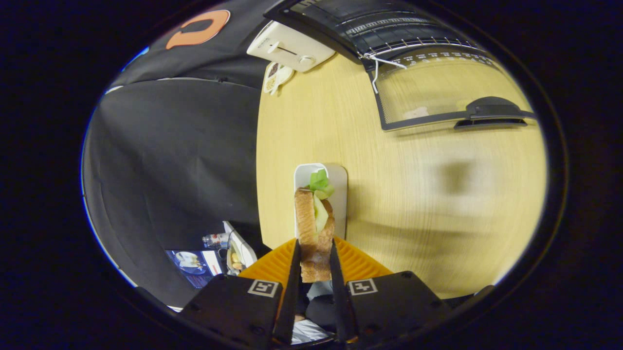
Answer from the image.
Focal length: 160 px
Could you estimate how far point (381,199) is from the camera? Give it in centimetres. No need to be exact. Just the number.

20

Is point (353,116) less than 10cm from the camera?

no

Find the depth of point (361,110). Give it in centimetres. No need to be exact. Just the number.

22

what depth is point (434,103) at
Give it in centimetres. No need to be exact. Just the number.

13

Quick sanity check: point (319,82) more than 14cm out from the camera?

yes

